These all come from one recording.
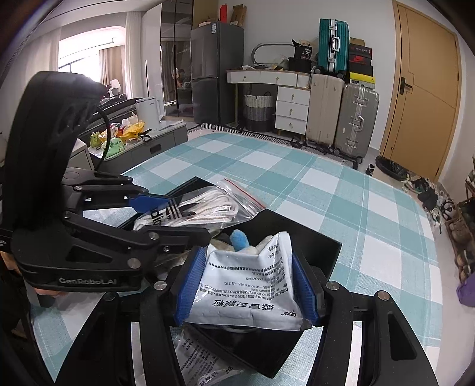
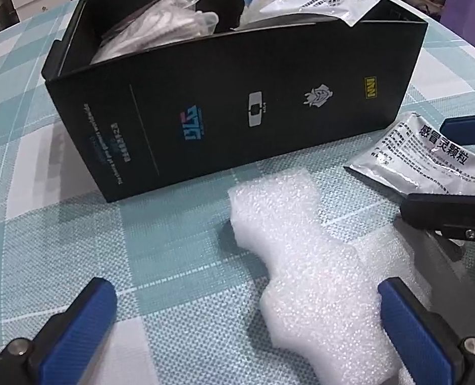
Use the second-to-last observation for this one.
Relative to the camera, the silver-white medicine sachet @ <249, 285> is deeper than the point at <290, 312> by 0.8 inches.
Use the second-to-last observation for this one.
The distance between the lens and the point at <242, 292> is 3.8 inches.
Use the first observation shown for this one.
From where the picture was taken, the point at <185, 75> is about 82.4 inches away.
